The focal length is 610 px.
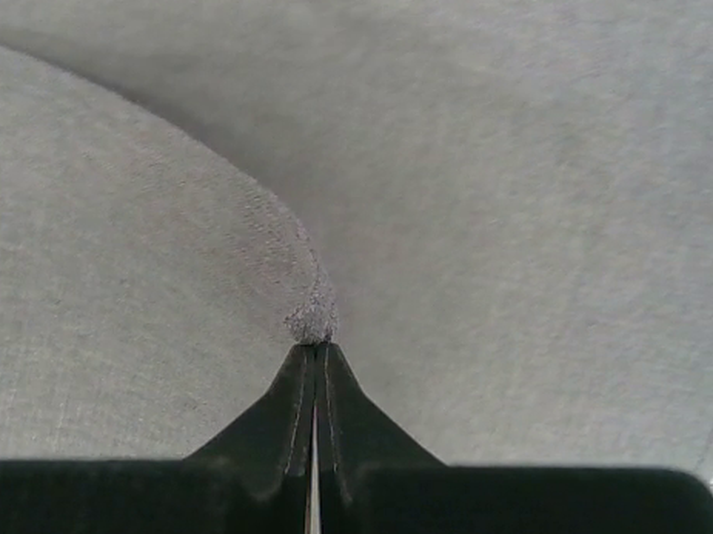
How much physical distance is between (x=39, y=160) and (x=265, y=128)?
84 mm

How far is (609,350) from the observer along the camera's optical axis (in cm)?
26.6

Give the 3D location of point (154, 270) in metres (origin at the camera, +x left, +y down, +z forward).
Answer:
(0.078, 0.001, 0.229)

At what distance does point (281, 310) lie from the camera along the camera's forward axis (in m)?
0.236

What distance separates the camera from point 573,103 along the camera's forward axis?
0.231 metres

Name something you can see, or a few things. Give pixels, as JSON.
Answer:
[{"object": "napkin", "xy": [316, 317]}]

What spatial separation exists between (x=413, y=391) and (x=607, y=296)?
9.0 centimetres

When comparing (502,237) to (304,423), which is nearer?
(304,423)

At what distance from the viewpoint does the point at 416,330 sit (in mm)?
252

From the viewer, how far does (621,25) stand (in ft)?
0.736

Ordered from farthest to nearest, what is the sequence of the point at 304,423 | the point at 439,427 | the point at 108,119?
the point at 439,427 → the point at 108,119 → the point at 304,423

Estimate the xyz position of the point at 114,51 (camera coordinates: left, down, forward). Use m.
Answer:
(0.084, -0.075, 0.206)

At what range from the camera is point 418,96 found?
0.730ft

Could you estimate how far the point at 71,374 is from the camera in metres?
0.236

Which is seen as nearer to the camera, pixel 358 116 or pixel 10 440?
pixel 358 116

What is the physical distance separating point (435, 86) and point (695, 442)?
0.207 metres

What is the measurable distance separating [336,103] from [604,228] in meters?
0.118

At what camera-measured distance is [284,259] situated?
0.766 ft
